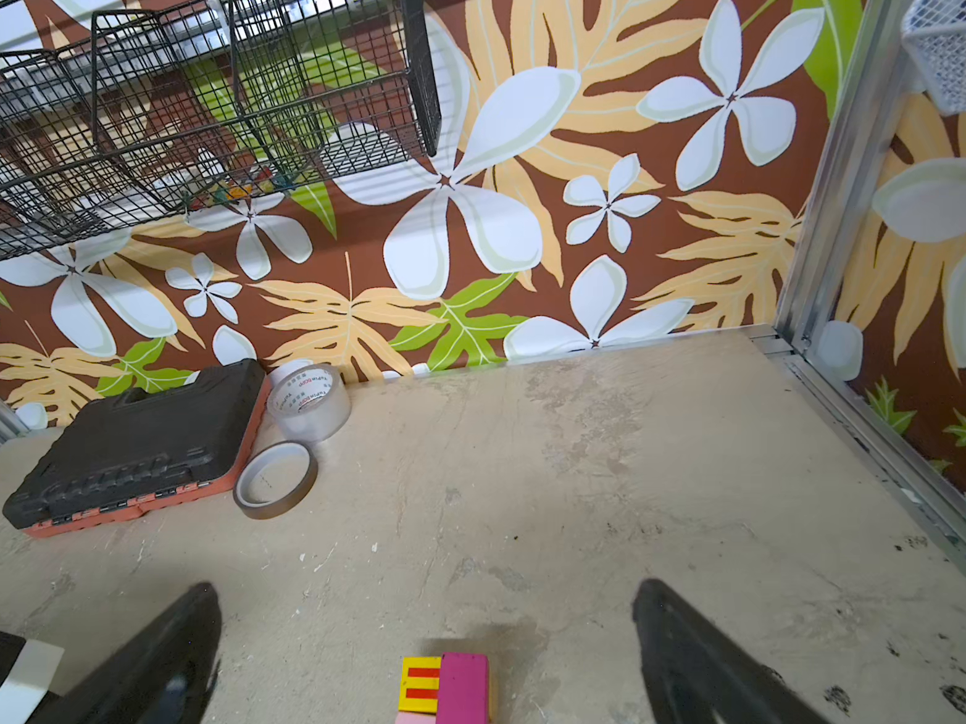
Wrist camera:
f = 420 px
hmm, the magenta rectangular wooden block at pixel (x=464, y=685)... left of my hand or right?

Confirmed: right.

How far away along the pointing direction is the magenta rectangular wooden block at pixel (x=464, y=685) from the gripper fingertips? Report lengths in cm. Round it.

Approx. 8 centimetres.

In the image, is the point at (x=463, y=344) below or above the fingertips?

The point at (x=463, y=344) appears above the fingertips in the image.

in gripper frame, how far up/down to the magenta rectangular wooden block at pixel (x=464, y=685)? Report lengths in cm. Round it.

It's 18 centimetres down.

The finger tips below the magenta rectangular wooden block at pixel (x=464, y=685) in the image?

No.

